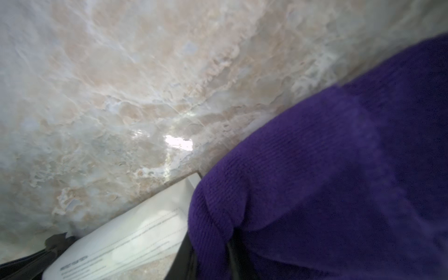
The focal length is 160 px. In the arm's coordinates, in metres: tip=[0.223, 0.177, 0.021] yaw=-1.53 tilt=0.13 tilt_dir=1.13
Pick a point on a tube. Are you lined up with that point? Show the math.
Tube: at (125, 242)
Where the gripper would land: (219, 210)
Gap right in the picture ≈ -0.064 m
Gap up in the picture ≈ -0.019 m
Picture right, in the arm's axes = (cos(yaw), sin(yaw)) = (cos(-1.53), sin(-1.53)) = (0.041, -0.999)
Picture up, in the arm's axes = (-sin(yaw), cos(yaw)) = (0.999, 0.041)
Move = gap right × picture right + gap up × picture up = -0.064 × (0.041, -0.999) + (-0.019) × (0.999, 0.041) = (-0.022, 0.063) m
Goal = tip + move = (0.223, 0.177) + (-0.022, 0.063) = (0.201, 0.240) m
Length of the move = √((-0.022)² + 0.063²) = 0.067 m
Lined up (within 0.02 m)? 0.067 ≥ 0.02, so no
